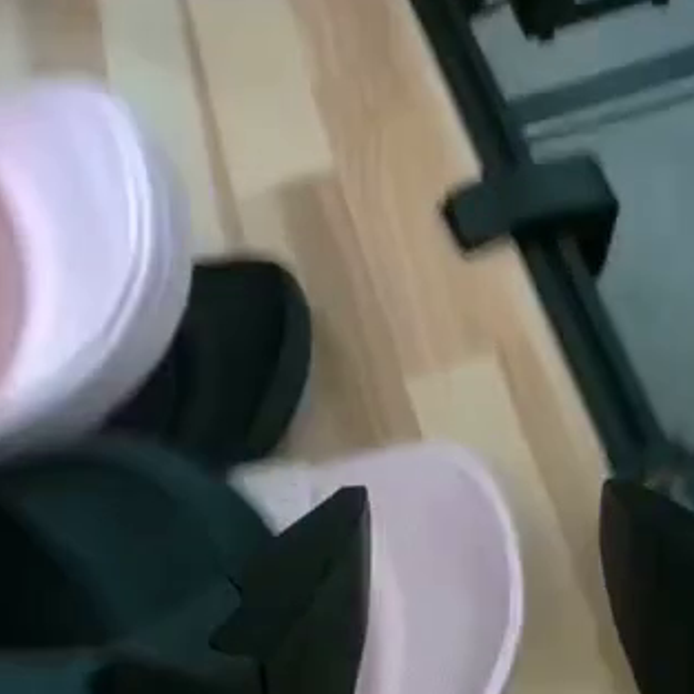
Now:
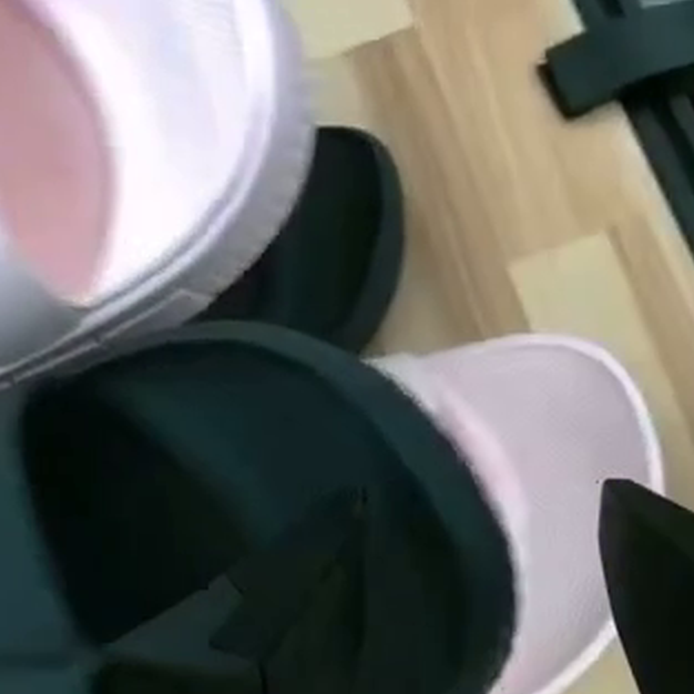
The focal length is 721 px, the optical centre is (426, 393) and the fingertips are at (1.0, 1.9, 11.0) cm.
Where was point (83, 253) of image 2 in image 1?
out of view
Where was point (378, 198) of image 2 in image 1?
[282, 314]
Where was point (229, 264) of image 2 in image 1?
[131, 371]
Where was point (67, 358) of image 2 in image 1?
out of view
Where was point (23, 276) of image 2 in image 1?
out of view
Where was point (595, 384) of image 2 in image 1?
[475, 498]
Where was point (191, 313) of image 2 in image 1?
[94, 417]
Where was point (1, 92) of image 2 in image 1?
out of view
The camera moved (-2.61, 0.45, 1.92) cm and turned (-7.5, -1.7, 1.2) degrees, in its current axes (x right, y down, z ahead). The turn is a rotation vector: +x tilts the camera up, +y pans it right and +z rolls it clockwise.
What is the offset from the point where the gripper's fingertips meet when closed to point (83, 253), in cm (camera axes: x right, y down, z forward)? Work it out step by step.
In image 1: out of view, so can't triangulate
Estimated depth ≈ 13.7 cm
Right of the camera = (x - centre x) × depth / focal length = (83 - 426) × 13.7 / 721 = -6.5 cm
Down from the camera = (y - centre y) × depth / focal length = (253 - 393) × 13.7 / 721 = -2.7 cm
Offset = (right, down, depth) - fingertips = (-6.5, -2.7, 13.7) - (1.0, 1.9, 11.0) = (-7.5, -4.6, 2.7) cm
If I closed now, would that point be between the fingertips? no
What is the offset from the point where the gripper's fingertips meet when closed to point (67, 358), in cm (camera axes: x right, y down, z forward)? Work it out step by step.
In image 1: out of view, so can't triangulate
Estimated depth ≈ 14.3 cm
Right of the camera = (x - centre x) × depth / focal length = (67 - 426) × 14.3 / 721 = -7.1 cm
Down from the camera = (y - centre y) × depth / focal length = (358 - 393) × 14.3 / 721 = -0.7 cm
Offset = (right, down, depth) - fingertips = (-7.1, -0.7, 14.3) - (1.0, 1.9, 11.0) = (-8.1, -2.6, 3.3) cm
If I closed now, would that point be between the fingertips? no
